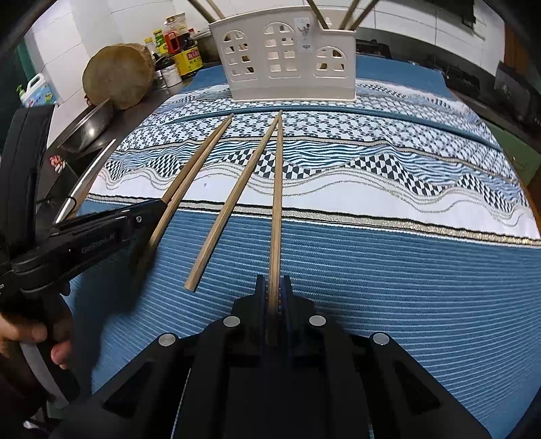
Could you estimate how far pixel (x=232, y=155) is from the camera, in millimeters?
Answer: 209 mm.
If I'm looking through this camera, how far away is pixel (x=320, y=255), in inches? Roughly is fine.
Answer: 5 in.
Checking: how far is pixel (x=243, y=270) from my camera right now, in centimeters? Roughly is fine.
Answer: 14 cm.
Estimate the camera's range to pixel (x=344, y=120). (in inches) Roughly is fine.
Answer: 8 in.
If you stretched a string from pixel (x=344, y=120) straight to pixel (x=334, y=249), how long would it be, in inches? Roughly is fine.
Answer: 7 in.
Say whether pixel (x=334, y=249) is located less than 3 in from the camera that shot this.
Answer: No.
